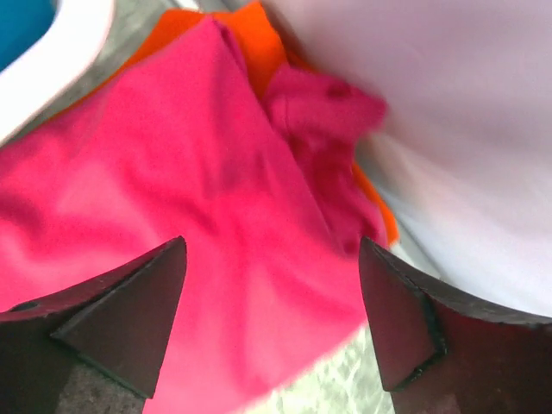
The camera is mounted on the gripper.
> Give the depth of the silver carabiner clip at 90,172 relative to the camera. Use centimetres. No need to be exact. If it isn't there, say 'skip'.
skip
> At which pixel can you see the magenta shirt, and how far away, in centimetres? If it isn't there, say 'skip'.
164,199, 18cm
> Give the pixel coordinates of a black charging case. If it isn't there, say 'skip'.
skip
> Depth reading at the point at 89,311? Use centimetres. No need to be exact.
Roughly 8cm
